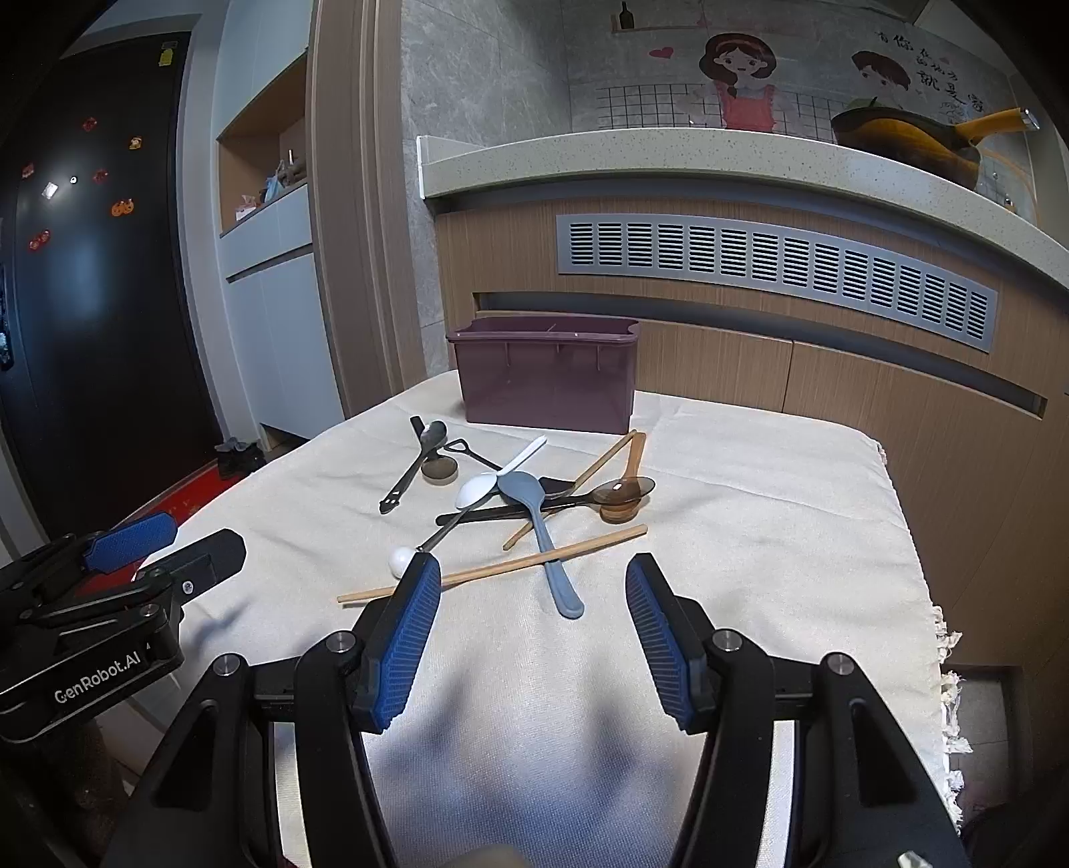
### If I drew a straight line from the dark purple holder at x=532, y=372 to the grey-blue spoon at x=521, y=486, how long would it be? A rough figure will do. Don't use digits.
Fourteen centimetres

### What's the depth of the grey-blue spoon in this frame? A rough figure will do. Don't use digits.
Thirty-one centimetres

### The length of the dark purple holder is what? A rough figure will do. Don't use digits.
Eighteen centimetres

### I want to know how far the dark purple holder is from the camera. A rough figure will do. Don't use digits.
Forty centimetres

